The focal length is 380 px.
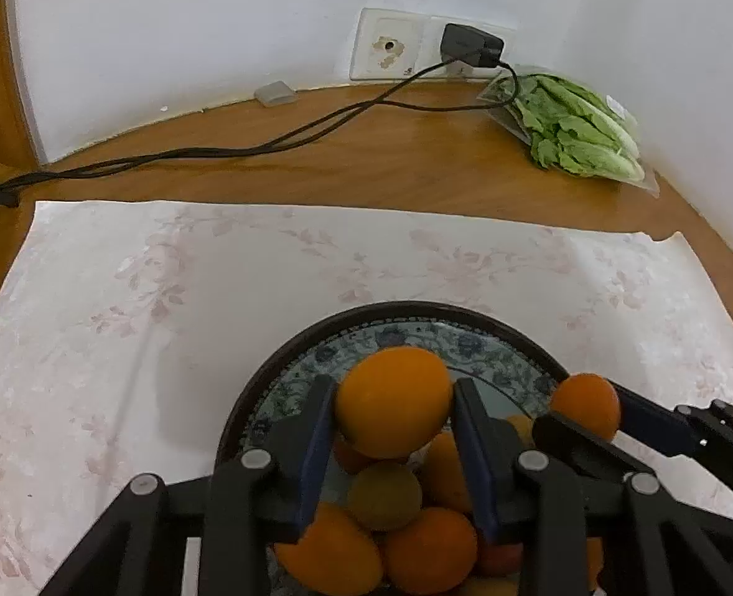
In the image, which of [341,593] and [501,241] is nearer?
[341,593]

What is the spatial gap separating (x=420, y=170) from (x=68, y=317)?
274mm

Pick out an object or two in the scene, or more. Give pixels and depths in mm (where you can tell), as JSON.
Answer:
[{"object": "black charger", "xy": [470, 45], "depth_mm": 355}, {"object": "white cloth", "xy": [159, 288], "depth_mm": 185}, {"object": "black cable", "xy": [284, 144]}, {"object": "white wall socket", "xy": [389, 45], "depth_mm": 361}, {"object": "round orange", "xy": [394, 401], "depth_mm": 103}, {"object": "glossy brown wooden tabletop", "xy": [346, 163], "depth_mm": 287}]

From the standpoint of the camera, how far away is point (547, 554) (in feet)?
0.160

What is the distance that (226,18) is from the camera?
0.253 meters

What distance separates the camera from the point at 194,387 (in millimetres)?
157

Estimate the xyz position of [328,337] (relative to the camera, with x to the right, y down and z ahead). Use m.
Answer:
(-0.017, 0.018, 0.167)

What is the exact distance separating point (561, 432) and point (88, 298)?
23.6 cm

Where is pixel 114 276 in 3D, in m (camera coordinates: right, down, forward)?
(-0.144, -0.011, 0.183)

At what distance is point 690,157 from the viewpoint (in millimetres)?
394

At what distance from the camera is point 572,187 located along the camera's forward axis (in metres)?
0.339

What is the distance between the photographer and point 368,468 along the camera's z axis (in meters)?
0.119

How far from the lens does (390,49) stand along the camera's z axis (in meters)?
0.365

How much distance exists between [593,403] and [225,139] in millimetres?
312

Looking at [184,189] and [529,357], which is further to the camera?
[184,189]

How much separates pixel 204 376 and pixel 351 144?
228mm

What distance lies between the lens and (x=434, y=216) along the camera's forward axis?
263 millimetres

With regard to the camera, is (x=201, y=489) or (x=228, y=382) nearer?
(x=201, y=489)
